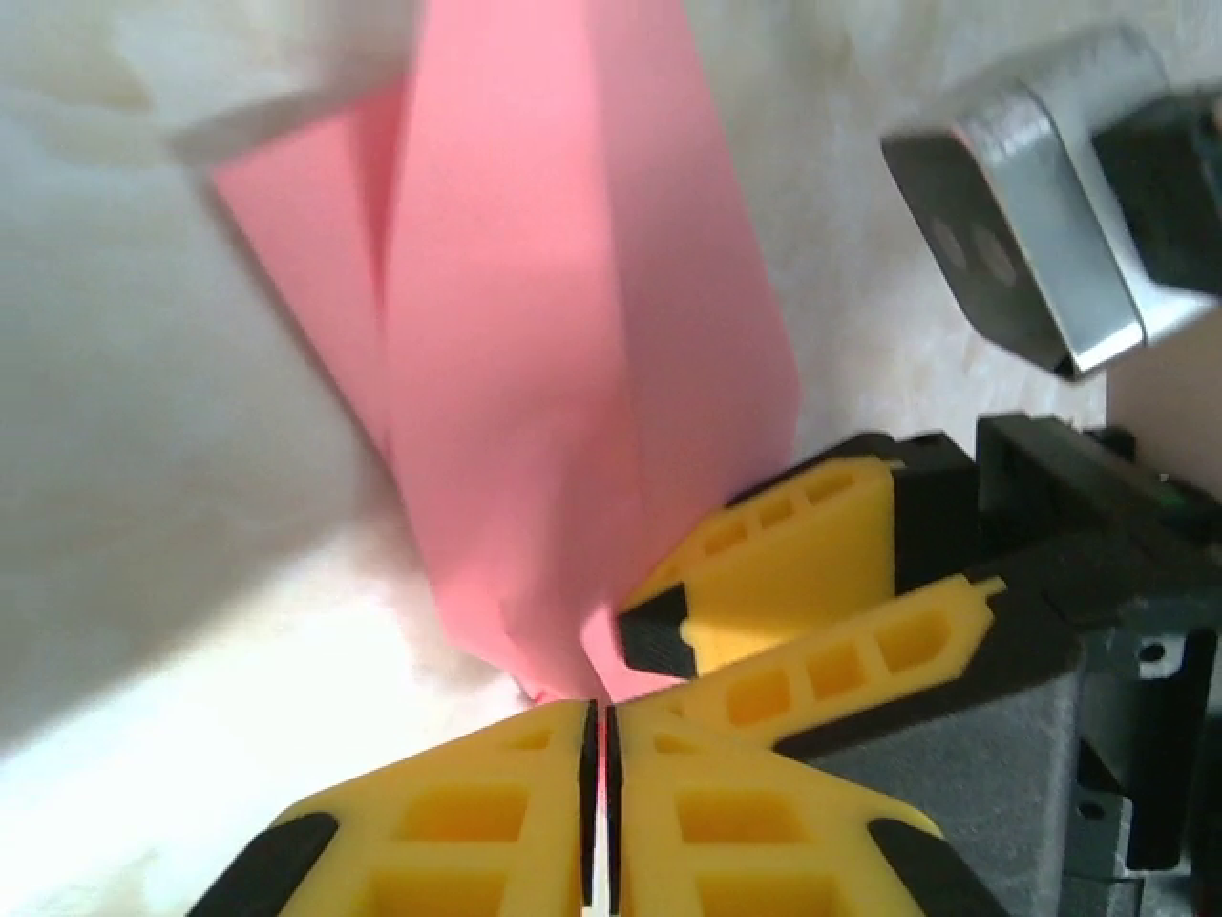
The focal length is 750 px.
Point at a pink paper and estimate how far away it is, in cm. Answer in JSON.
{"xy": [510, 253], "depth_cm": 12.5}
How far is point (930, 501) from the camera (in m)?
0.144
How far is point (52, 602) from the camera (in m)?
0.091
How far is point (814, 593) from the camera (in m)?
0.151
